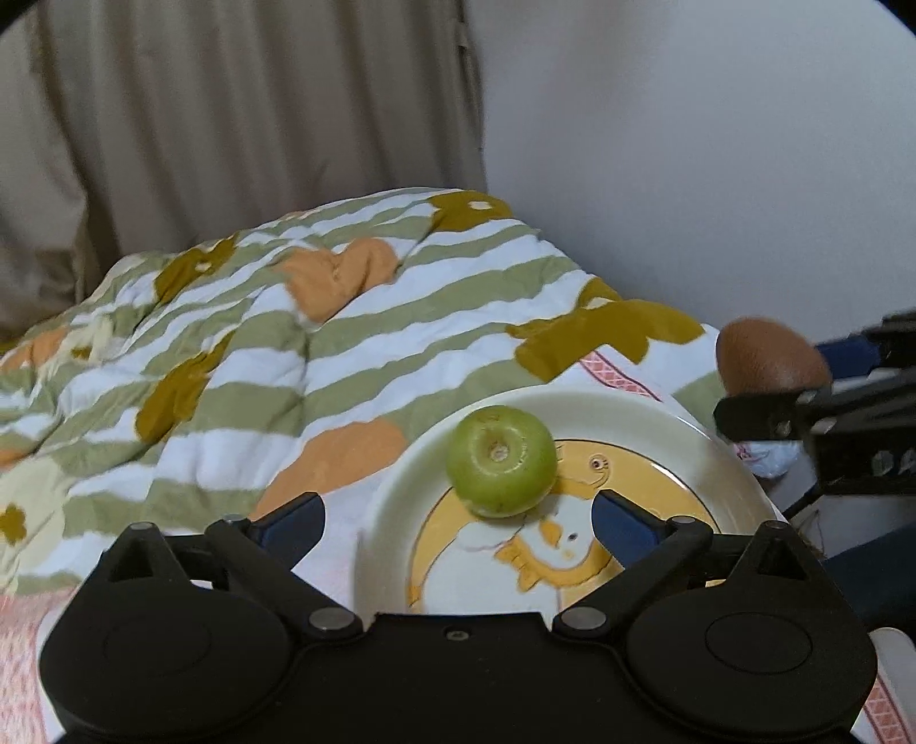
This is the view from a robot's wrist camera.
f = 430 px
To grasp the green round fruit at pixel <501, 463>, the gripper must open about 2.0 inches.
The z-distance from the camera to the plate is 7.8 inches.
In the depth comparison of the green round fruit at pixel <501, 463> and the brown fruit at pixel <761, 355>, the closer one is the brown fruit.
